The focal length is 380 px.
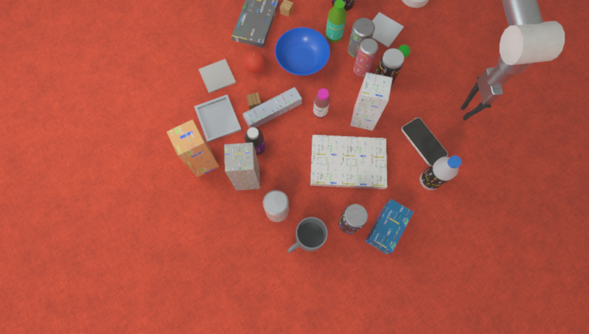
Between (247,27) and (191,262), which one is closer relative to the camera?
(191,262)

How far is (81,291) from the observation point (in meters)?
1.022

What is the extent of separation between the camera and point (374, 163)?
110.9 cm

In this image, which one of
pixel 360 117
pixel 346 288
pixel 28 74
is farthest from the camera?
pixel 28 74

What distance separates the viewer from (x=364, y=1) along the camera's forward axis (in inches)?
51.31

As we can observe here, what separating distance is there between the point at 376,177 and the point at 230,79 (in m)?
0.548

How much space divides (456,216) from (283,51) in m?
0.730

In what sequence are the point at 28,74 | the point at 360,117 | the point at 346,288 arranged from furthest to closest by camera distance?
the point at 28,74 > the point at 360,117 > the point at 346,288

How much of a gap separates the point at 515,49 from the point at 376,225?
0.522 m

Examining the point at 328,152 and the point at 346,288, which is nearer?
the point at 346,288

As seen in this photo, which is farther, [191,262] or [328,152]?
[328,152]

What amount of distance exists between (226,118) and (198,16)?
395mm

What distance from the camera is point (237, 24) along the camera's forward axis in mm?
1244

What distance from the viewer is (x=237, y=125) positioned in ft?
3.783

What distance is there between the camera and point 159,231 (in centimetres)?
107.0

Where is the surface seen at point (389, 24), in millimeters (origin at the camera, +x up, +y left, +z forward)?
(479, -318, 1270)

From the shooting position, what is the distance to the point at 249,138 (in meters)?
1.045

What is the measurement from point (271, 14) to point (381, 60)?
1.360ft

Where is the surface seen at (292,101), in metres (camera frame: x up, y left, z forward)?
(0.197, 0.005, 1.148)

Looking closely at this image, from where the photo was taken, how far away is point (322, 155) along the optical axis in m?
1.115

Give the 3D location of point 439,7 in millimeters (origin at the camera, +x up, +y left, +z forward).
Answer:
(547, -497, 1298)

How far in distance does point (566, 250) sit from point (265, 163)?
887 millimetres

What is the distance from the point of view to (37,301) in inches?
39.91
